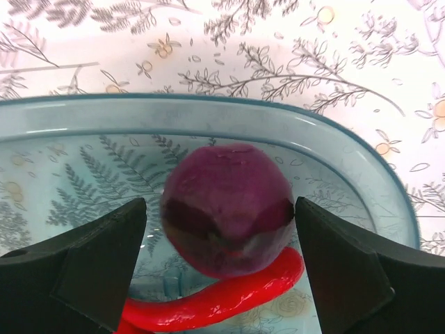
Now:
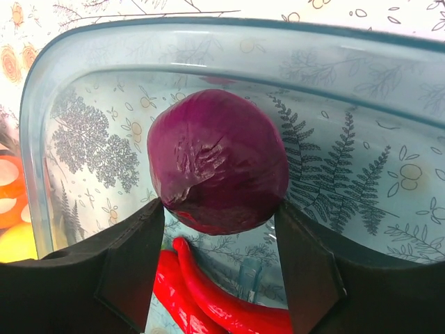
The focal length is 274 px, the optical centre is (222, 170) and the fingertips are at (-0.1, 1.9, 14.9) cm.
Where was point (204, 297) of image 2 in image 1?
[144, 317]
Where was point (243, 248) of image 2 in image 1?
[159, 264]
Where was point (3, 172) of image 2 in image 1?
out of view
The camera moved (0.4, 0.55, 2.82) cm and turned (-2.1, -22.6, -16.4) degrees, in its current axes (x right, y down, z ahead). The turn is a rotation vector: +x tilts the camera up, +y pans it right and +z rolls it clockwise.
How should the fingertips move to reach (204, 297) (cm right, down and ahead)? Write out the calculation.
Same point in image 1: (144, 317)
Lens distortion: too large to triangulate
Depth ≈ 17.9 cm
Right of the camera = (x − centre x) × depth / focal length = (204 − 222) × 17.9 / 274 = -1.2 cm
Down from the camera = (y − centre y) × depth / focal length = (297 − 170) × 17.9 / 274 = 8.3 cm
Offset = (right, down, depth) − fingertips = (-1.2, 8.3, 17.9) − (-0.1, 1.9, 14.9) = (-1.1, 6.4, 3.0) cm
Between the fingers? no
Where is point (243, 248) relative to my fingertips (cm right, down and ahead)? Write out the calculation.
Same point in image 1: (159, 264)
Lens distortion: small
Corrected for the turn = (159, 264) rotated by (2.1, 22.6, 16.4) degrees = (245, 245)
Disparity in y = 245 − 248 = -3 px, too small to triangulate
Depth ≈ 19.3 cm
Right of the camera = (x − centre x) × depth / focal length = (243 − 222) × 19.3 / 274 = 1.5 cm
Down from the camera = (y − centre y) × depth / focal length = (248 − 170) × 19.3 / 274 = 5.5 cm
Offset = (right, down, depth) − fingertips = (1.5, 5.5, 19.3) − (-0.1, 1.9, 14.9) = (1.6, 3.6, 4.4) cm
Between the fingers? no
